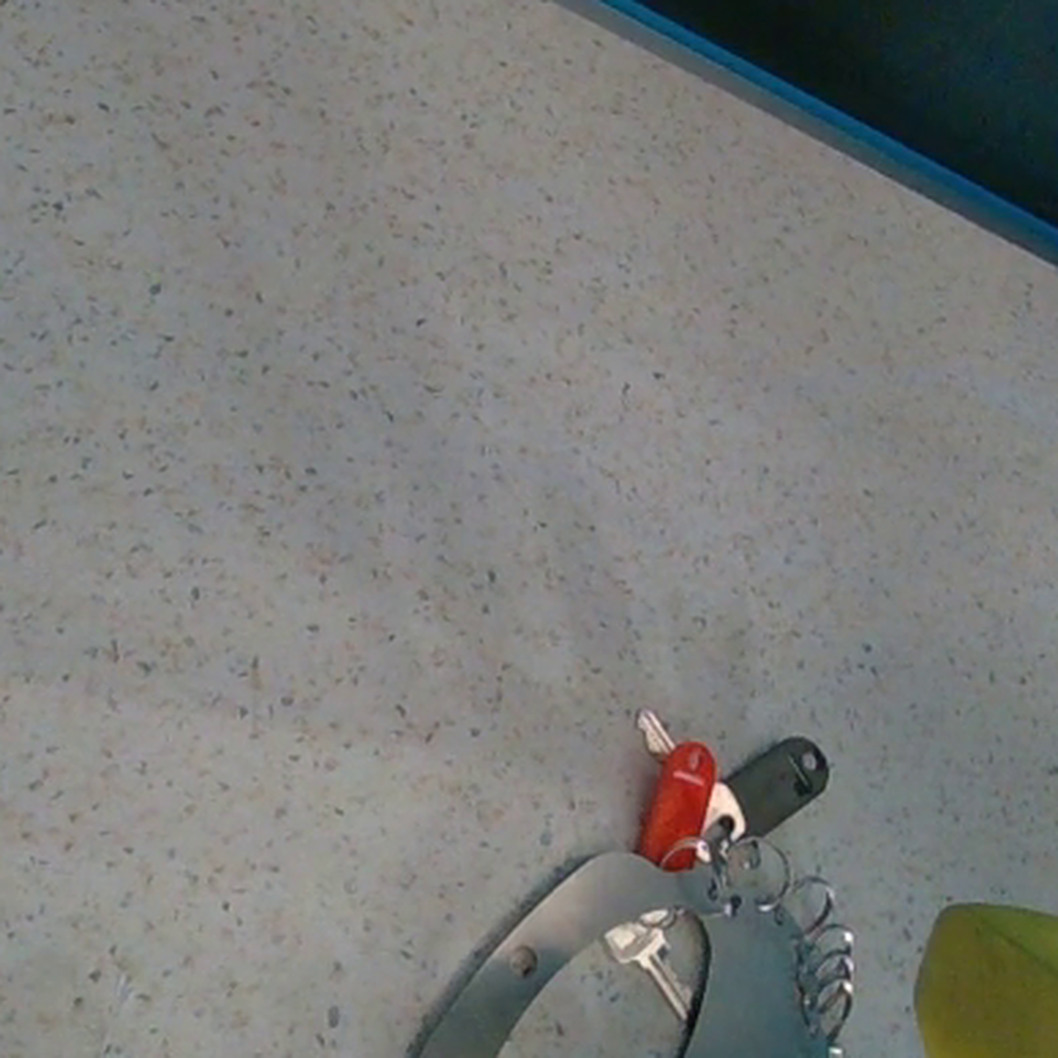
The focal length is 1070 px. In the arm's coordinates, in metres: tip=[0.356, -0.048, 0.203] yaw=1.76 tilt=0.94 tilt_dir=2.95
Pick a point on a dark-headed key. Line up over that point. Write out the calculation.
Dark-headed key: pixel (778, 775)
Where the gripper would land: (33, 964)
Offset right in the picture: about 0.241 m
Offset up in the picture: about 0.065 m
Picture right, in the arm's axes = (cos(yaw), sin(yaw)) = (cos(1.76), sin(1.76)) = (-0.188, 0.982)
Picture up, in the arm's axes = (-sin(yaw), cos(yaw)) = (-0.982, -0.188)
Move = offset right * picture right + offset up * picture up = 0.241 * (-0.188, 0.982) + 0.065 * (-0.982, -0.188) = (-0.109, 0.224) m
Target = tip + move = (0.356, -0.048) + (-0.109, 0.224) = (0.247, 0.176) m
Length of the move = sqrt((-0.109)^2 + 0.224^2) = 0.249 m
Lined up before the move (within 0.02 m)? 0.249 >= 0.02, so no
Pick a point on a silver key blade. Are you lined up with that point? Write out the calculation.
Silver key blade: pixel (655, 953)
Where the gripper would land: (33, 964)
Offset right in the picture: about 0.187 m
Offset up in the picture: about 0.006 m
Picture right, in the arm's axes = (cos(yaw), sin(yaw)) = (cos(1.76), sin(1.76)) = (-0.188, 0.982)
Picture up, in the arm's axes = (-sin(yaw), cos(yaw)) = (-0.982, -0.188)
Move = offset right * picture right + offset up * picture up = 0.187 * (-0.188, 0.982) + 0.006 * (-0.982, -0.188) = (-0.041, 0.183) m
Target = tip + move = (0.356, -0.048) + (-0.041, 0.183) = (0.315, 0.135) m
Length of the move = sqrt((-0.041)^2 + 0.183^2) = 0.188 m
Lined up (within 0.02 m)? 0.188 >= 0.02, so no
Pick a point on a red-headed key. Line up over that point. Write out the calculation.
Red-headed key: pixel (680, 797)
Where the gripper would land: (33, 964)
Offset right in the picture: about 0.195 m
Offset up in the picture: about 0.053 m
Picture right, in the arm's axes = (cos(yaw), sin(yaw)) = (cos(1.76), sin(1.76)) = (-0.188, 0.982)
Picture up, in the arm's axes = (-sin(yaw), cos(yaw)) = (-0.982, -0.188)
Move = offset right * picture right + offset up * picture up = 0.195 * (-0.188, 0.982) + 0.053 * (-0.982, -0.188) = (-0.089, 0.182) m
Target = tip + move = (0.356, -0.048) + (-0.089, 0.182) = (0.267, 0.134) m
Length of the move = sqrt((-0.089)^2 + 0.182^2) = 0.203 m
Lined up before the move (within 0.02 m)? 0.203 >= 0.02, so no
